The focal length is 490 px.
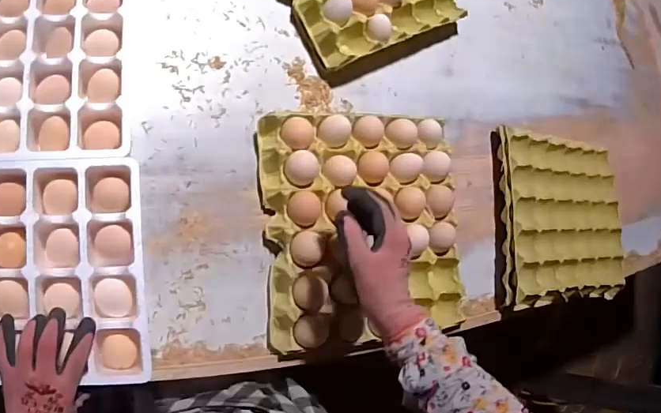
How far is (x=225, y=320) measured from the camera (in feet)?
1.88

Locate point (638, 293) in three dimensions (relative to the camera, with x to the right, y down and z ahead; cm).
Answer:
(152.4, 44.2, 199.8)

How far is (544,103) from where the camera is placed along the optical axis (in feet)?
2.74

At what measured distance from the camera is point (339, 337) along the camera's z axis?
1.992 feet

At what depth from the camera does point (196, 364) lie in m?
0.55

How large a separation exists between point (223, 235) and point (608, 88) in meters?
0.91

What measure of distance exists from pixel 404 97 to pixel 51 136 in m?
0.49

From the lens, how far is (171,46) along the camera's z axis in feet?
1.91

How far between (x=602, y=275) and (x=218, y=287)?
2.179 feet

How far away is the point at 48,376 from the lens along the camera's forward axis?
387 millimetres

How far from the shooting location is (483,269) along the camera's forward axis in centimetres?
74.3

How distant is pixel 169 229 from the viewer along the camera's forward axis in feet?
1.82

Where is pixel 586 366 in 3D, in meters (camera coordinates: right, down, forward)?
(1.142, 0.703, 1.829)

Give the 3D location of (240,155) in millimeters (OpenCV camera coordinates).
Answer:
(-113, -64, 602)

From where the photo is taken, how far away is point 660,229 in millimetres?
1063
